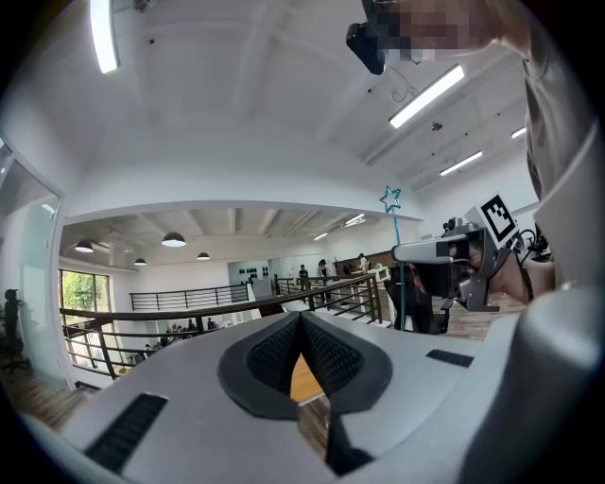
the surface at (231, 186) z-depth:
149.5 centimeters
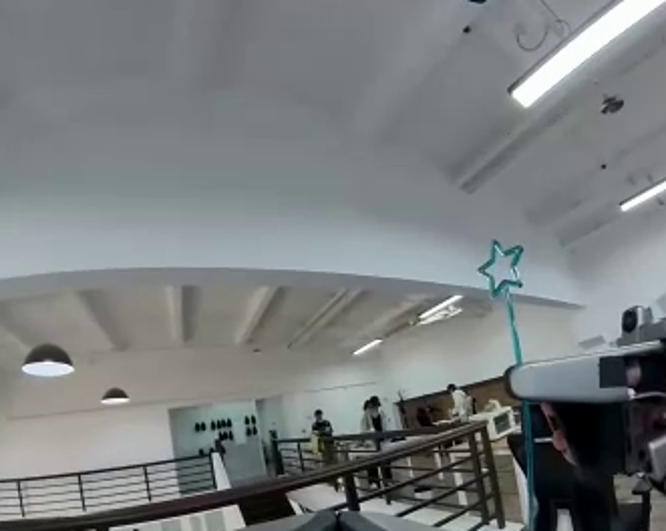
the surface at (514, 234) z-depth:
348.1 centimeters
